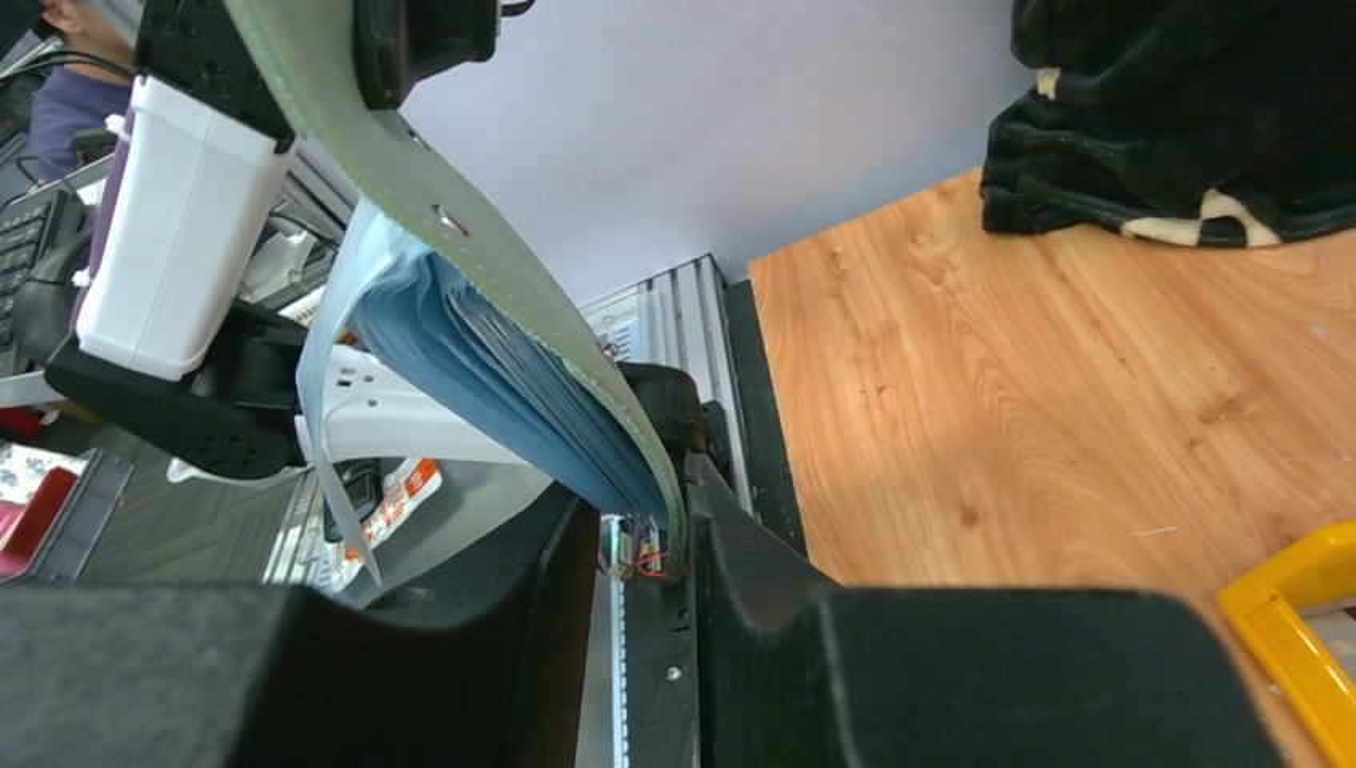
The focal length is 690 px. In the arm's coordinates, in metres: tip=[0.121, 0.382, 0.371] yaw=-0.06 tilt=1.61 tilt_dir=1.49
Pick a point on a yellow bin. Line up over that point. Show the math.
Yellow bin: pixel (1302, 580)
Spot straight below the gripper: (644, 470)
Error right in the image ≈ 0.206 m
Error up in the image ≈ 0.065 m, ignoring height (the point only appears below the landing spot because of the viewpoint)
Image right, in the arm's axes = (cos(yaw), sin(yaw)) = (cos(-0.06), sin(-0.06)) = (0.998, -0.060)
Image up, in the arm's axes = (-sin(yaw), cos(yaw)) = (0.060, 0.998)
Move = error right * image right + error up * image up = 0.206 * (0.998, -0.060) + 0.065 * (0.060, 0.998) = (0.209, 0.053) m
New position = tip + move = (0.121, 0.382) + (0.209, 0.053) = (0.330, 0.435) m
Length of the move = sqrt(0.209^2 + 0.053^2) = 0.216 m
Lined up already (within 0.02 m)? 0.216 >= 0.02, so no
